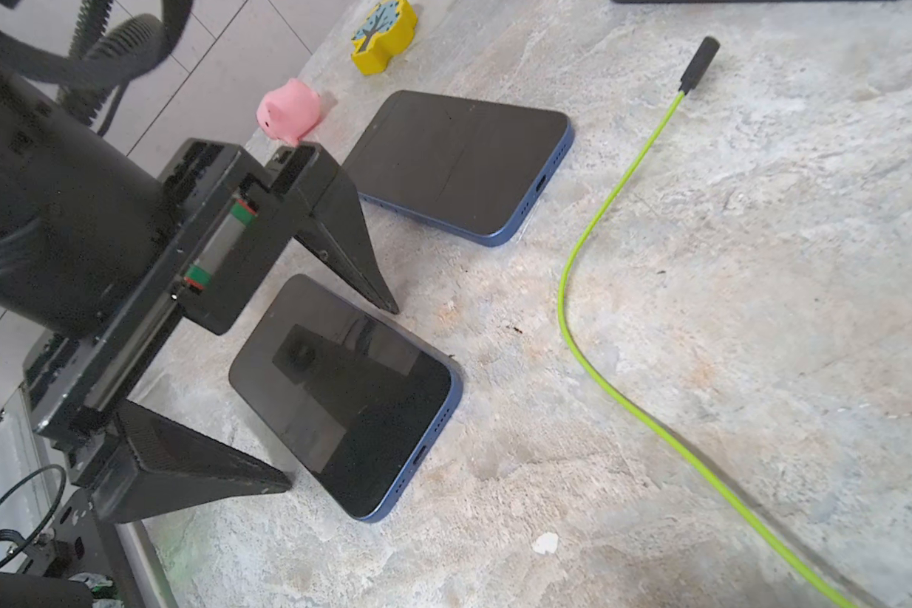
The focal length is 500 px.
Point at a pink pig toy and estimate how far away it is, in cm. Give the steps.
Location: (288, 109)
Edges: (267, 136), (309, 88)
Span in pixels = √((309 − 267)² + (136 − 88)²) = 64 px
Actual span ≈ 4.5 cm
Depth = focal length × actual span ÷ span in pixels = 500 × 4.5 ÷ 64 = 35.2 cm
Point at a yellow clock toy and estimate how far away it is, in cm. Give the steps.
Location: (384, 33)
Edges: (354, 63), (411, 7)
Span in pixels = √((411 − 354)² + (63 − 7)²) = 80 px
Actual span ≈ 5.5 cm
Depth = focal length × actual span ÷ span in pixels = 500 × 5.5 ÷ 80 = 34.4 cm
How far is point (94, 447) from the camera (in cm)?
17.4
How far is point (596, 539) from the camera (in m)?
0.162
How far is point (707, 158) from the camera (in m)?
0.200
